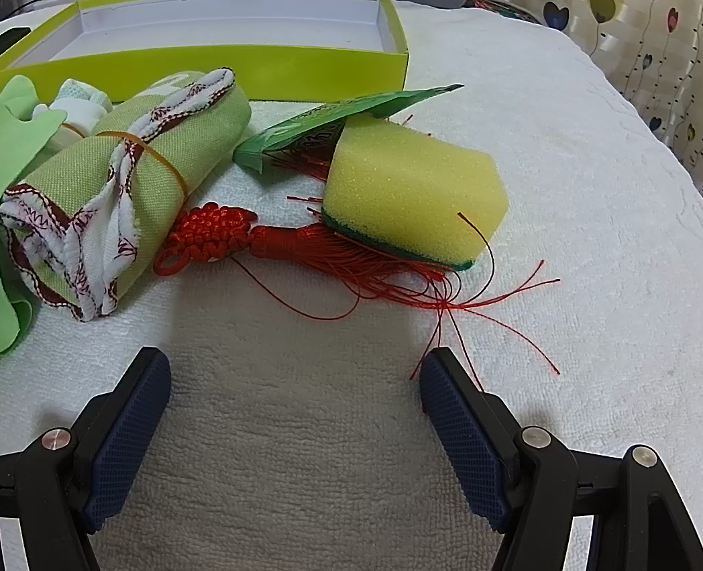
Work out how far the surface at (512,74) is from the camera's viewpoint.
It's roughly 268 millimetres from the lens.
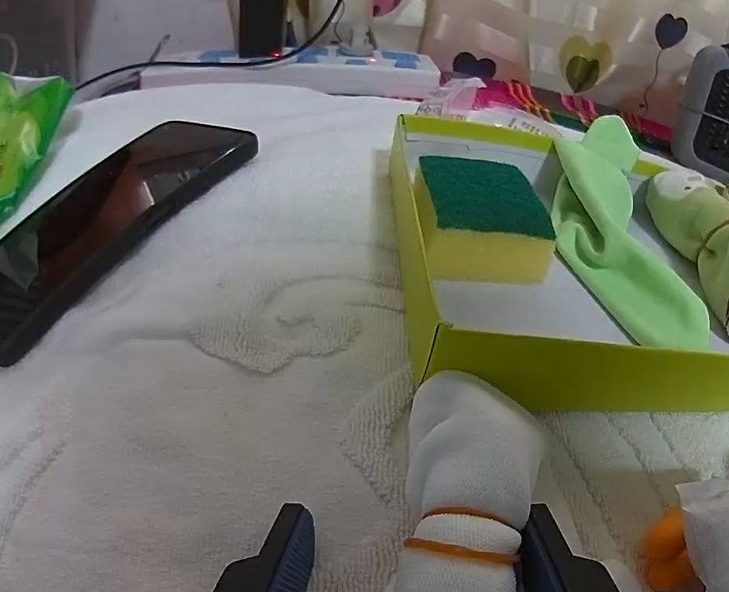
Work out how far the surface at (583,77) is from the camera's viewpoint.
It's roughly 477 millimetres from the lens.
